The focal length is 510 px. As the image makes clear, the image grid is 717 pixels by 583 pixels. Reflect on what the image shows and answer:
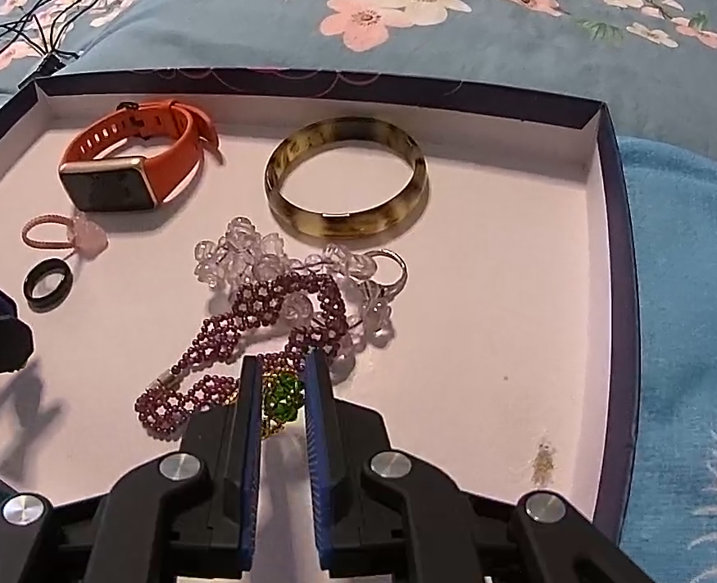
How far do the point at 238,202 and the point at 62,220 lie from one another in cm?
7.7

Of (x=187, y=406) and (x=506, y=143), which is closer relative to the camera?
(x=187, y=406)

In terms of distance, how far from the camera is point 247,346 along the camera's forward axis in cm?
15.2

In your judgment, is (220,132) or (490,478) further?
(220,132)

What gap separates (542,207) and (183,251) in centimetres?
13.5

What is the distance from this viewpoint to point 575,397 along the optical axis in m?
0.14

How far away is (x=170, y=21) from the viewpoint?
41.8 centimetres

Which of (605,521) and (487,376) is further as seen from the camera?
(487,376)

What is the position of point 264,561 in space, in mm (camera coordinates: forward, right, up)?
(116, -22, -71)

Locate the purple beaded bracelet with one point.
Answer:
[236,332]

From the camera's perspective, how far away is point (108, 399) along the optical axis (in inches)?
5.71

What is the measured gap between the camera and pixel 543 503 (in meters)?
0.07

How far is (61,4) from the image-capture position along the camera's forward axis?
69.7 cm

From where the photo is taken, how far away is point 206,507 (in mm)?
74

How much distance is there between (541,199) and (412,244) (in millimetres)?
54

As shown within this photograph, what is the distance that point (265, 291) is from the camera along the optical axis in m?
0.15

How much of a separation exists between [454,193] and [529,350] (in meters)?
0.07

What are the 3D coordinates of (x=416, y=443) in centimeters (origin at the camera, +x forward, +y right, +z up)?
(13.3, 1.7, -4.1)
